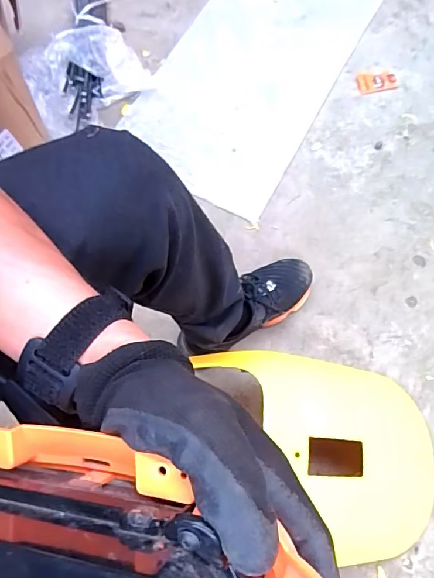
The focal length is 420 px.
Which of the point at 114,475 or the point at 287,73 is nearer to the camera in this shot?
the point at 114,475

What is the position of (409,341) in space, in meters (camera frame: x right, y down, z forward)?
(0.359, 0.100, 0.745)

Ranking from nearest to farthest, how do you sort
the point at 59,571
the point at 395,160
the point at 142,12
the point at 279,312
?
the point at 59,571
the point at 279,312
the point at 395,160
the point at 142,12

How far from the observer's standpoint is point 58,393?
0.222 meters

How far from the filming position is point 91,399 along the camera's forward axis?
0.214 m

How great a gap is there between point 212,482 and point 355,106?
0.984m

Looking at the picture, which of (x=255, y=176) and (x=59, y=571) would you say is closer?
(x=59, y=571)

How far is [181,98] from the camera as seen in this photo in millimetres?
964

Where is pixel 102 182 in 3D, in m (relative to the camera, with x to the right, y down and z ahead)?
(-0.076, -0.071, 0.305)

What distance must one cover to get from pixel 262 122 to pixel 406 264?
0.430m

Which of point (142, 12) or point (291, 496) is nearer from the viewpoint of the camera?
point (291, 496)

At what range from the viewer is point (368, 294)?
78.6 centimetres

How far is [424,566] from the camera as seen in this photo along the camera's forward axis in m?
0.599

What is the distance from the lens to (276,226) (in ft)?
2.776

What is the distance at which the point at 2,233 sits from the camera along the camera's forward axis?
0.817ft

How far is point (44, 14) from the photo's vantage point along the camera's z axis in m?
1.136

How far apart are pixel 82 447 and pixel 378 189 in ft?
2.701

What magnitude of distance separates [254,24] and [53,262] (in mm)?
997

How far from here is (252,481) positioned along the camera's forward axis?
14.9cm

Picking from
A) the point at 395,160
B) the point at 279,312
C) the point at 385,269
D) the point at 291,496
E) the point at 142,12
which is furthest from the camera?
the point at 142,12

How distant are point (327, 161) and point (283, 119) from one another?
13.7cm

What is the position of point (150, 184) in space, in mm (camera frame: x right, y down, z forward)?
(-46, -73, 318)

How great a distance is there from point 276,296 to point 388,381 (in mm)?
242
